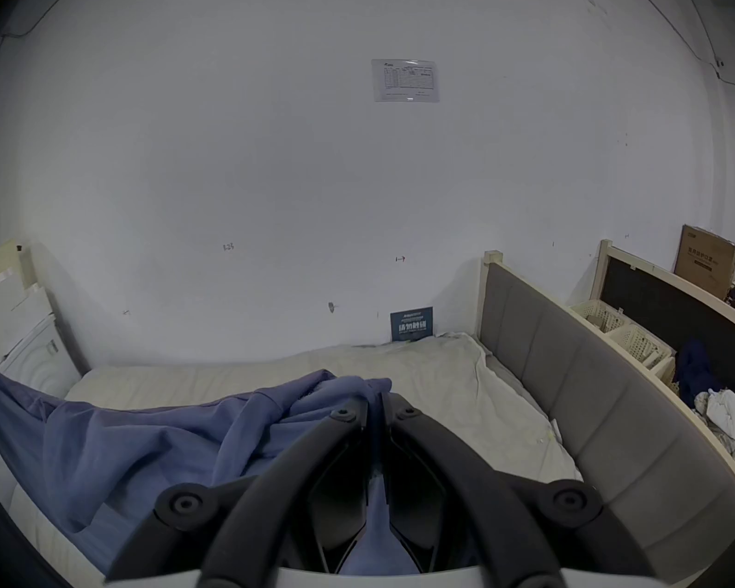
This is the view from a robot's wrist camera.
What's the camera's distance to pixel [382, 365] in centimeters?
I'd say 90.1 centimetres.
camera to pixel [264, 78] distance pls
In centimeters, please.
62.2 centimetres from the camera.
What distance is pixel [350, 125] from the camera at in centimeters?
About 73.2 centimetres.
